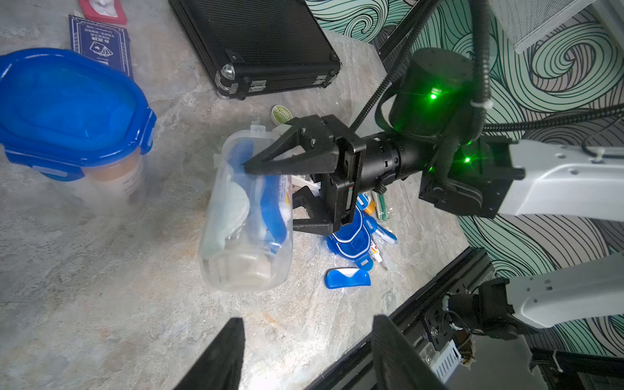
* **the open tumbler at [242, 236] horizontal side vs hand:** Left
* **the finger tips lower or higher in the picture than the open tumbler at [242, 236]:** Lower
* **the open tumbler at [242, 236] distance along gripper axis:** 6.6 cm
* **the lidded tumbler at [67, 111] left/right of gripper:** Left
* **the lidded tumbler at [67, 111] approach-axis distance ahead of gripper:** 9.6 cm
